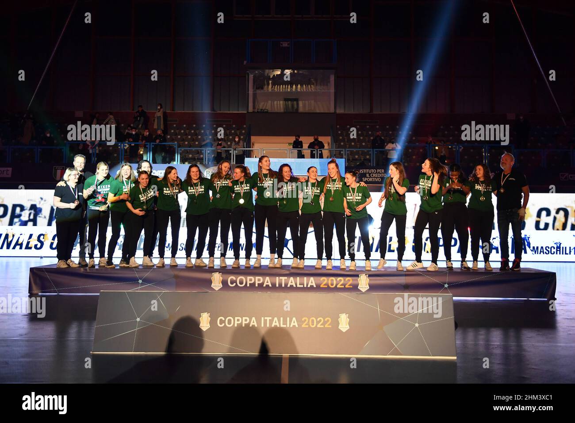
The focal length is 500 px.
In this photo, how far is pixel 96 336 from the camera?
4.77 metres

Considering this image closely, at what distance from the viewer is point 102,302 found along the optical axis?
476cm

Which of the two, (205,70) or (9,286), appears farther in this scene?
(205,70)

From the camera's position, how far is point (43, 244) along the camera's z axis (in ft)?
43.0

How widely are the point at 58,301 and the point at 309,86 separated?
1289cm

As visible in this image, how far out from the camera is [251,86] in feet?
60.1

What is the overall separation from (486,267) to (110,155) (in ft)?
46.4

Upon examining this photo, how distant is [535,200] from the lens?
13.0 m

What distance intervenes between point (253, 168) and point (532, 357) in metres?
10.9

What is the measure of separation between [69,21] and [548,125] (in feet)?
73.2

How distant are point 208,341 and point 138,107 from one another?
1773 centimetres

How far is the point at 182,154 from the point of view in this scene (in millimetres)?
19906

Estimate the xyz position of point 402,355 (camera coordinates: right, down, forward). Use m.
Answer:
(1.08, 1.35, 4.64)

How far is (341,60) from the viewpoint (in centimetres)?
2297

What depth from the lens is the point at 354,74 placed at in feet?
75.5

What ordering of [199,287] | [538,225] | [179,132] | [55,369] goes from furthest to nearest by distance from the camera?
[179,132], [538,225], [199,287], [55,369]

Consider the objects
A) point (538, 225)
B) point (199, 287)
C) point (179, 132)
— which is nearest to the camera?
point (199, 287)

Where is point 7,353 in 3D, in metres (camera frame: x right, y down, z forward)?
(-2.72, 1.38, 4.81)

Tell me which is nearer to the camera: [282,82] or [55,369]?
[55,369]

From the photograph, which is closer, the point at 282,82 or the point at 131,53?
the point at 282,82

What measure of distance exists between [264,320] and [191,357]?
2.51 ft

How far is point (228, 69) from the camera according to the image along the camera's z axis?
22969 mm

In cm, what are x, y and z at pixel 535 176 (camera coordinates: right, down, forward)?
(777, -109, 1553)
